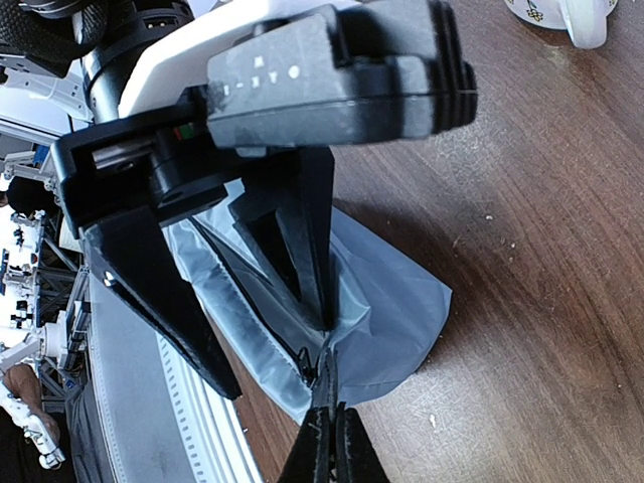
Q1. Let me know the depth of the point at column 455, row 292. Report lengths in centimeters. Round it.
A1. ~19 centimeters

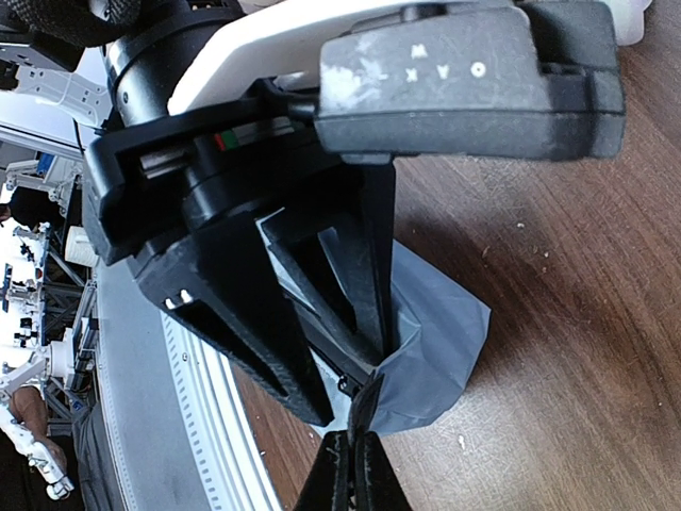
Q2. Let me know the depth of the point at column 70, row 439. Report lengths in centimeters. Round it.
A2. ~74 centimeters

